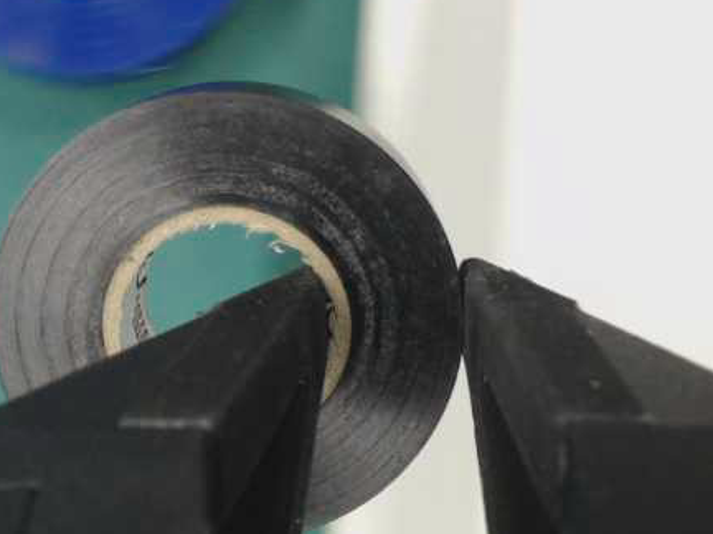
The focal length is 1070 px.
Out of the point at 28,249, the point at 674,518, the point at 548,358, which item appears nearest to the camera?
the point at 674,518

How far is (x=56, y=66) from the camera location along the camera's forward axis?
218 millimetres

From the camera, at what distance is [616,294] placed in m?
0.256

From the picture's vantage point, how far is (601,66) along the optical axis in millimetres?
255

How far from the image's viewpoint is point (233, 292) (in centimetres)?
24.3

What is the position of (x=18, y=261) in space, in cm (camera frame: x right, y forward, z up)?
(-4.9, 15.9, 0.1)

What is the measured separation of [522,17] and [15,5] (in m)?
0.113

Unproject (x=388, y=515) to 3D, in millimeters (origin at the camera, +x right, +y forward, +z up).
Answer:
(7, 238, -55)

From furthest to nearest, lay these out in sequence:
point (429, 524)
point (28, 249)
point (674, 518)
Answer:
point (429, 524), point (28, 249), point (674, 518)

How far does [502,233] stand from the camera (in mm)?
251

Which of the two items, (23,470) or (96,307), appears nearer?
(23,470)

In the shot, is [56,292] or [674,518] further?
[56,292]

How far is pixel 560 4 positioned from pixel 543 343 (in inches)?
6.43

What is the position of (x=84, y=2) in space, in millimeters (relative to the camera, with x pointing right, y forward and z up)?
(-55, 220, 54)

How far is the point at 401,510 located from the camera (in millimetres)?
244

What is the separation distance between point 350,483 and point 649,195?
0.127 metres

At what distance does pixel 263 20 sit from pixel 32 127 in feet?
0.185

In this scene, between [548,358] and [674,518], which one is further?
[548,358]

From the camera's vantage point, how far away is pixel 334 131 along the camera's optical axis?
156 millimetres

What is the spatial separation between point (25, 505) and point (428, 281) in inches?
3.62

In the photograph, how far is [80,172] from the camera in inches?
6.18

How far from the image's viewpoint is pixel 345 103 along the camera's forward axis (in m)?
0.247

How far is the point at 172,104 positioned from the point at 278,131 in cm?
1.6
